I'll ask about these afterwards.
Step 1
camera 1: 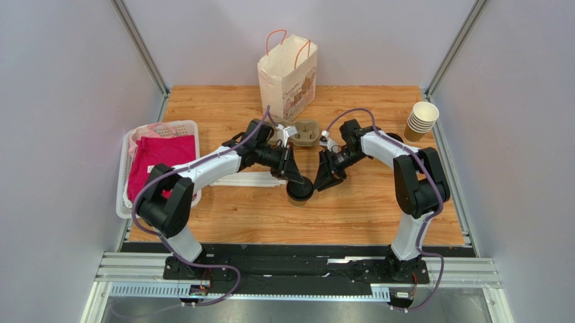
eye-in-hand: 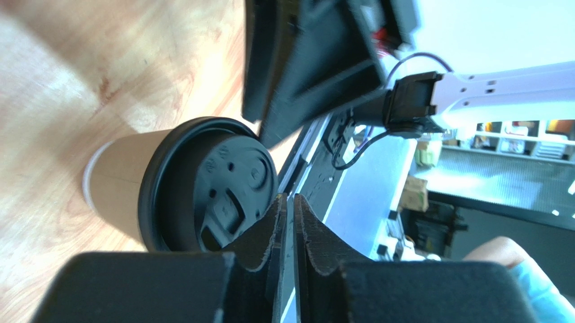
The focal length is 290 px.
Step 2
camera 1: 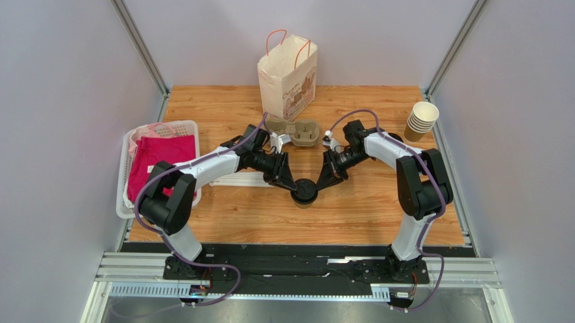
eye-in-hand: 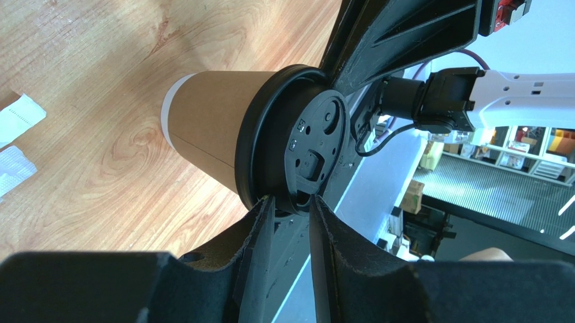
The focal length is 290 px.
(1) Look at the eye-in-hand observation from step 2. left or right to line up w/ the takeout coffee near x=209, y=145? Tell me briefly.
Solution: Left, no doubt.
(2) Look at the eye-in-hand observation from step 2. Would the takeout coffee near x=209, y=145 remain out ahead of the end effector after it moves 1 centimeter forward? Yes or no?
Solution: Yes
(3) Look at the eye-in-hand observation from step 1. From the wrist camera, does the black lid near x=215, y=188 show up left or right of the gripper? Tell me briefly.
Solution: The black lid near x=215, y=188? left.
